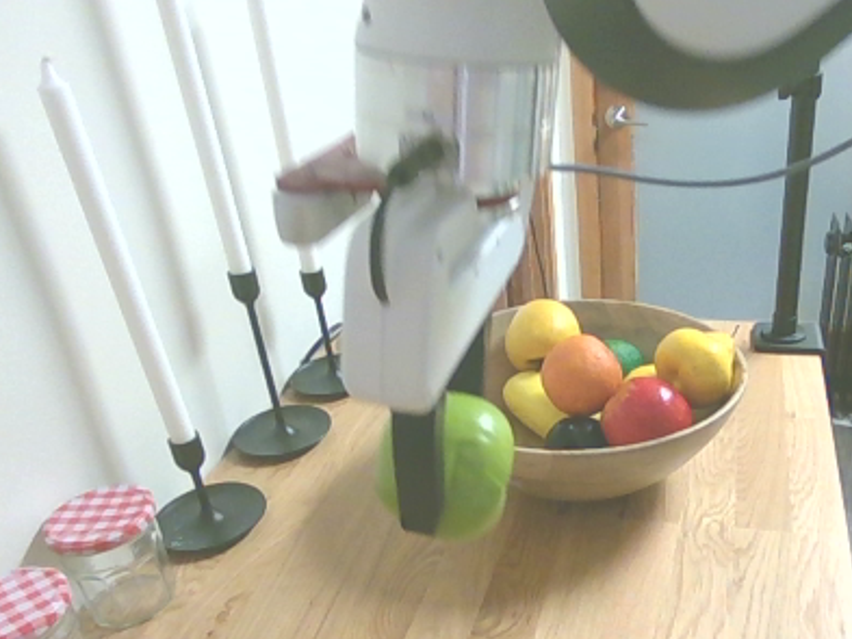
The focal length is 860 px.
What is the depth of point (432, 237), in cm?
31.9
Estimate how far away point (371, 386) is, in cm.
33.7
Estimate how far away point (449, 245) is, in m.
0.34
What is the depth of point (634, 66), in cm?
26.2
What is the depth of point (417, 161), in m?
0.33
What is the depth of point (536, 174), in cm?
37.5
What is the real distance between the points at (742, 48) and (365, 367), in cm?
17.6
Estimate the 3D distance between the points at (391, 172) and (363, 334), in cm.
6.2
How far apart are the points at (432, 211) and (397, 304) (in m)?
0.04
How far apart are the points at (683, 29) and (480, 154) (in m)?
0.12
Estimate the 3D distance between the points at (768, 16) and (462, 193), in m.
0.15
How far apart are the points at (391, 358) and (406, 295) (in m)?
0.03
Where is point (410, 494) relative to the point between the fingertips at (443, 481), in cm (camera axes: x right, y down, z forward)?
-1.1, 0.2, -4.7
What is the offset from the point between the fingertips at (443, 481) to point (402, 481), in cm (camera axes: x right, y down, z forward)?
-1.5, -0.5, -5.1
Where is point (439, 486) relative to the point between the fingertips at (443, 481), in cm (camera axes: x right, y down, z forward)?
0.4, -0.3, -5.4
